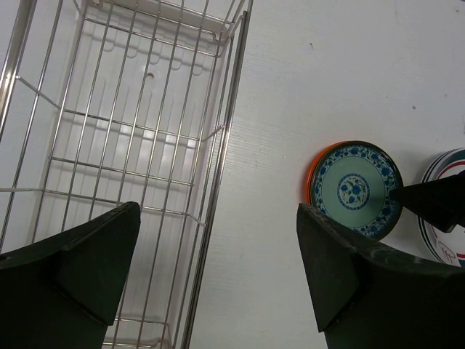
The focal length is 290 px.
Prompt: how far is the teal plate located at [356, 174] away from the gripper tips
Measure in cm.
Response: 33.3

